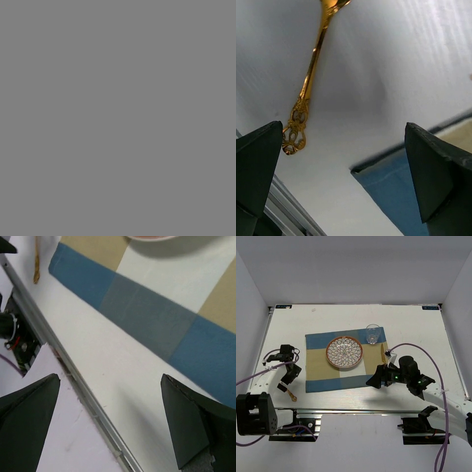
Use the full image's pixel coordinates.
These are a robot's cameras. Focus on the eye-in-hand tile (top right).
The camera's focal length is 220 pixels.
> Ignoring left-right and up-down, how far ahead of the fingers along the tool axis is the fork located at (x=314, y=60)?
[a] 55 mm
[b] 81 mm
a
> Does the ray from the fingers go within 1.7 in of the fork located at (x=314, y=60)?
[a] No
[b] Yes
b
